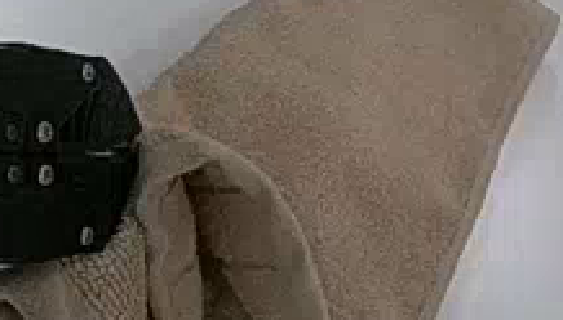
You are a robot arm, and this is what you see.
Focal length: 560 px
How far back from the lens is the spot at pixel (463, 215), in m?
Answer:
about 0.296 metres
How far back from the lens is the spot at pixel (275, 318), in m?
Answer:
about 0.216 metres
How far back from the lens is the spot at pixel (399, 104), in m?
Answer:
about 0.316 metres
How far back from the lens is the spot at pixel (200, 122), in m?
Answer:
about 0.268 metres
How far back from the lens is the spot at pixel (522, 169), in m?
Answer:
about 0.348 metres
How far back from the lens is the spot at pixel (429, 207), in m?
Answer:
about 0.288 metres
